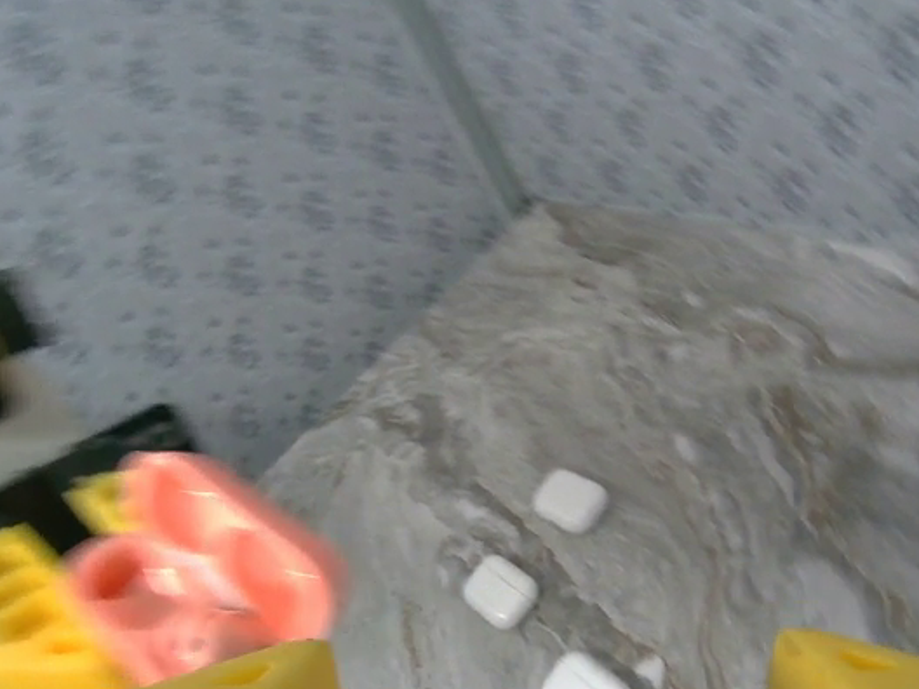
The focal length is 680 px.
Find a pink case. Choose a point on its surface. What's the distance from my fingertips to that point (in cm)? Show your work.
Where the fingertips would meet: at (553, 666), depth ≈ 9.3 cm
Pink case: at (220, 578), depth ≈ 14.2 cm
Forward = object depth − fingertip depth = 14.2 − 9.3 = 4.9 cm
Right of the fingertips ≈ -7.0 cm
Down from the fingertips ≈ 0.0 cm
Straight-line distance = √(forward² + right² + down²) = √(4.9² + (-7.0)² + 0.0²) = 8.5 cm
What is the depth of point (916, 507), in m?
0.434
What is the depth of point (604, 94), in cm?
71.6
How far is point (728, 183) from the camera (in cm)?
69.1
